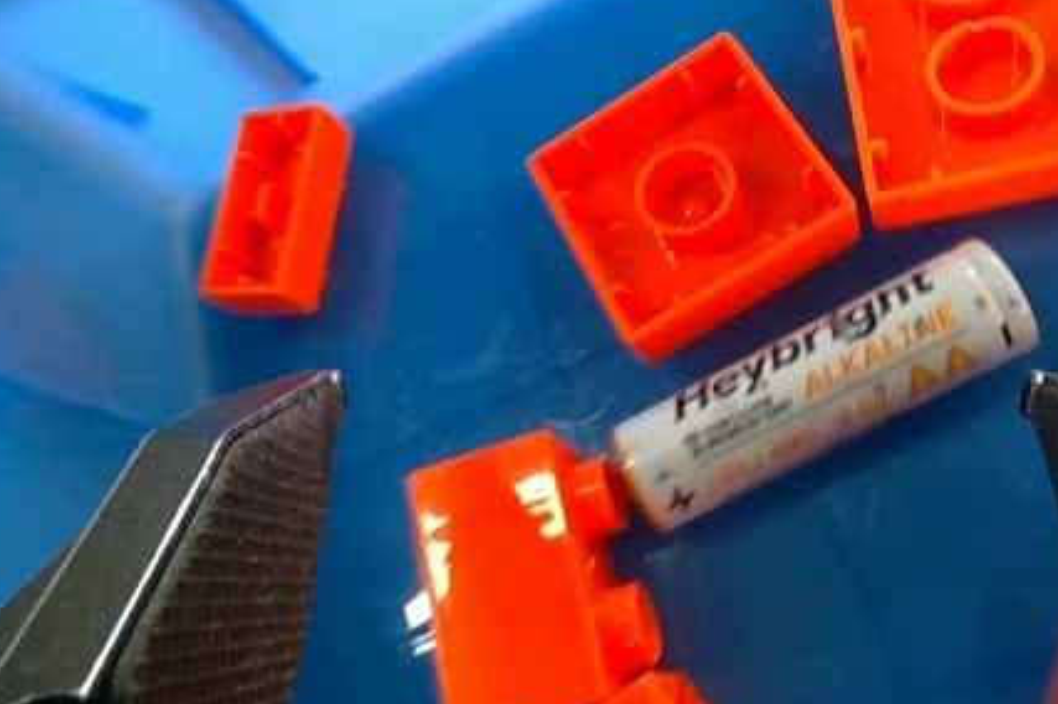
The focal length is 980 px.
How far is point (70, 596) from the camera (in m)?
0.062
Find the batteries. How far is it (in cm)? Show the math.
Position in the image: (828, 385)
Opposite edges: (631, 480), (1019, 286)
Size in the image = √((1019 - 631)² + (480 - 286)²) = 434 px
Actual size ≈ 5.4 cm
Depth = focal length · actual size / size in the image = 980 · 5.4 / 434 = 12.2 cm
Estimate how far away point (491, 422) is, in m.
0.156
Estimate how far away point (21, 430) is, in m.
0.141
